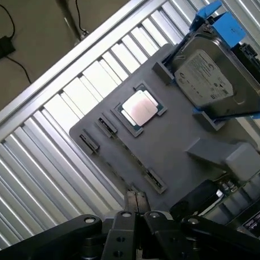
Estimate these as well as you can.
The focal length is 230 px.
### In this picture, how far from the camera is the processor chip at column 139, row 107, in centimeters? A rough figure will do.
33 centimeters

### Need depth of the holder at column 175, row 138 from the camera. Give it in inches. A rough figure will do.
14 inches

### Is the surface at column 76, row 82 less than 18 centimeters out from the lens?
no

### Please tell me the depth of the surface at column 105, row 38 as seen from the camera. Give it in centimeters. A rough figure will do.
35 centimeters

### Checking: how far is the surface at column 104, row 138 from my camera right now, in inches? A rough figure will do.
14 inches

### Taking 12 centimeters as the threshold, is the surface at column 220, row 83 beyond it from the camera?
yes

